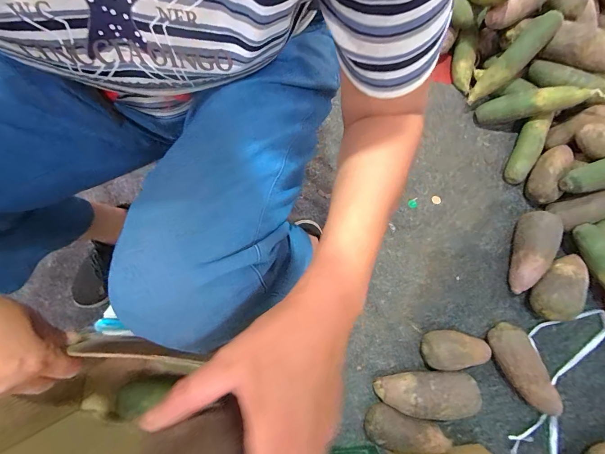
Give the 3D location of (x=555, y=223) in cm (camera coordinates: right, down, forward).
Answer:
(49.7, -0.7, 58.4)

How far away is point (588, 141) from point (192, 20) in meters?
0.777

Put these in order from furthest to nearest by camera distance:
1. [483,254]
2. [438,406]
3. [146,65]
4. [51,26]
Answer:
1. [483,254]
2. [438,406]
3. [146,65]
4. [51,26]

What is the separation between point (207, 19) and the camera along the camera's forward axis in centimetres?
20.8

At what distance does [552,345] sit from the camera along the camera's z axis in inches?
24.18

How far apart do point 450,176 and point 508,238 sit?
183 mm

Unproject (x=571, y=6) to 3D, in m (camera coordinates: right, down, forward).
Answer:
(0.570, -0.466, 0.630)

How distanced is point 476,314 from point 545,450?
0.271 meters

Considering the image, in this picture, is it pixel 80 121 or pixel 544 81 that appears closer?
pixel 80 121

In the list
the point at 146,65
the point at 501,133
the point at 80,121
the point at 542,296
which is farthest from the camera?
the point at 501,133

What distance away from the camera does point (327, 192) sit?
2.219 ft

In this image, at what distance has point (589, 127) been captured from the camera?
604 mm

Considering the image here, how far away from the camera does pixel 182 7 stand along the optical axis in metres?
0.204

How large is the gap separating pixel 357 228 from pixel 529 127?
68.5 cm

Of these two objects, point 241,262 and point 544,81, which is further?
point 544,81

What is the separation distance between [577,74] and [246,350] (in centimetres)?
84.8

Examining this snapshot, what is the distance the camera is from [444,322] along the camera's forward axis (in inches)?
24.49

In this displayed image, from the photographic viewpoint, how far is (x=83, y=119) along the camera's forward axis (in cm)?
36.0

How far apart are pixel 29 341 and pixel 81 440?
1.098 ft

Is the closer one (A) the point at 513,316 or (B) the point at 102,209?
(B) the point at 102,209

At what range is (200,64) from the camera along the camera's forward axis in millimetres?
238

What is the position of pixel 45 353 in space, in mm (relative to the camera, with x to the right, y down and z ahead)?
(-207, 102, 239)

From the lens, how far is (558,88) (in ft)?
2.003
